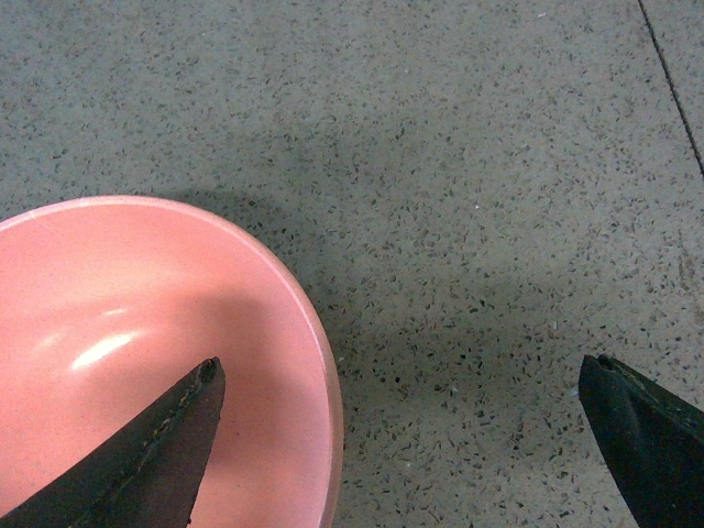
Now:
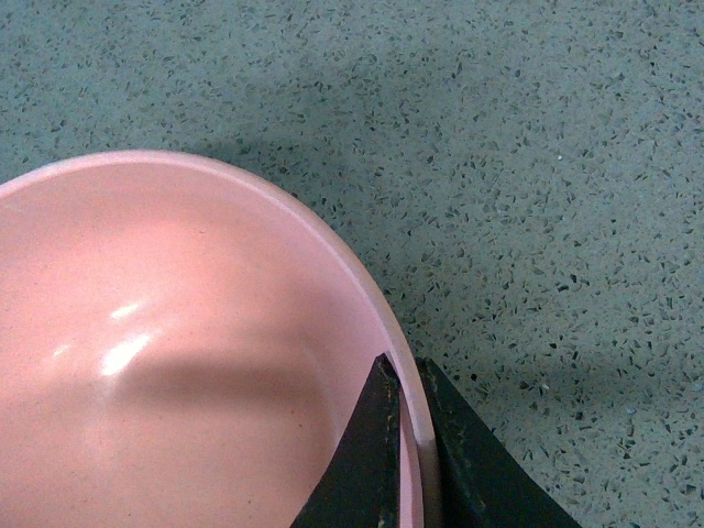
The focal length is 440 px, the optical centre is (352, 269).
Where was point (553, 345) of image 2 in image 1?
[463, 356]
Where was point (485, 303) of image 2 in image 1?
[410, 319]
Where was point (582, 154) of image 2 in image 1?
[494, 205]
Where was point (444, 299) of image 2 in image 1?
[377, 315]
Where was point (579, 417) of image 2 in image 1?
[480, 415]
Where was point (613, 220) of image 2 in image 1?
[515, 258]
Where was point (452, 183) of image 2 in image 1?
[390, 222]
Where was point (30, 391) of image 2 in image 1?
[15, 373]
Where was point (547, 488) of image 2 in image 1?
[451, 473]
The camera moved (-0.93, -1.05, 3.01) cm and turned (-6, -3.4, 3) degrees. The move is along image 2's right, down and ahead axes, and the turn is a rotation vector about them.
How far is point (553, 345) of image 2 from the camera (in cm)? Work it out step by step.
Match in image 1: (463, 356)
Lens distortion: small
Without the rotation = (463, 356) rotated by (6, 3.4, -3) degrees = (493, 303)
Disparity in x = 493 - 553 = -60 px
Pixels from centre = 493 - 352 = 141 px
Depth = (focal length · move right - pixels from centre · move ahead) / disparity = (440 · (-0.93) - 141 · 3.01) / (-60) = (-409.2 - 424.41) / (-60) = -833.61 / (-60) = 13.9 cm
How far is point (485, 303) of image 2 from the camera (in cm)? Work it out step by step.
Match in image 1: (410, 319)
Lens distortion: small
Without the rotation = (410, 319) rotated by (6, 3.4, -3) degrees = (438, 269)
Disparity in x = 438 - 485 = -47 px
Pixels from centre = 438 - 352 = 86 px
Depth = (focal length · move right - pixels from centre · move ahead) / disparity = (440 · (-0.93) - 86 · 3.01) / (-47) = (-409.2 - 258.86) / (-47) = -668.06 / (-47) = 14.2 cm
